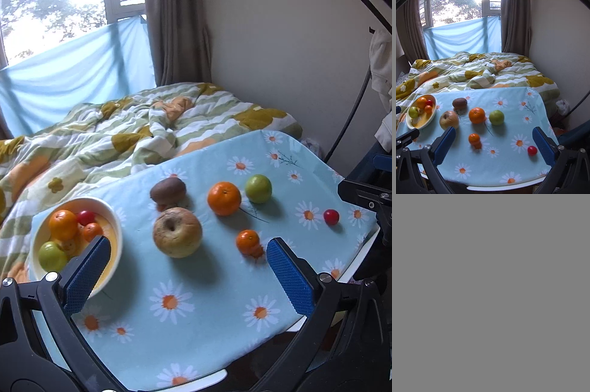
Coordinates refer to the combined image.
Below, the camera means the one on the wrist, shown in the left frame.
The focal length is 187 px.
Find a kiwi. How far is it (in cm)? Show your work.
Pixel: (167, 189)
Edges: (153, 199), (185, 183)
Size in the image = sqrt((185 - 153)^2 + (199 - 183)^2) = 36 px
Actual size: about 6.4 cm
Distance from the camera = focal length * actual size / size in the image = 187 * 6.4 / 36 = 33.2 cm
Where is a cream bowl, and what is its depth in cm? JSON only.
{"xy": [114, 225], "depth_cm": 29.2}
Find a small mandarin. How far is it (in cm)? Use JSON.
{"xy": [247, 241], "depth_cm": 25.4}
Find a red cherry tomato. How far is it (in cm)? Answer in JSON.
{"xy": [331, 216], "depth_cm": 27.2}
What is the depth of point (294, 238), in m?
0.277
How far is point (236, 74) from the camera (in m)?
1.111
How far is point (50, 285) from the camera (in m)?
0.054
